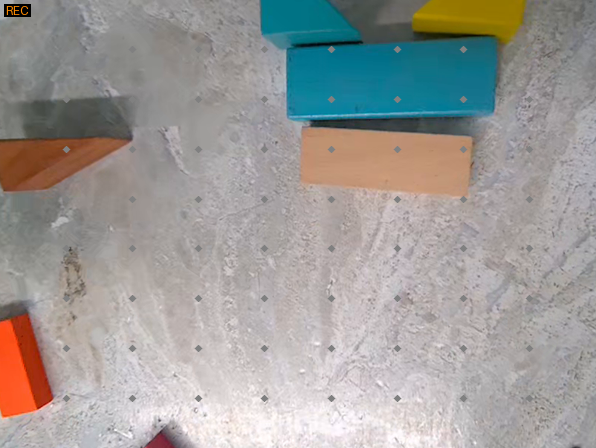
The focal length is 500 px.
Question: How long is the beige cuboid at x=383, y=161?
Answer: 74 mm.

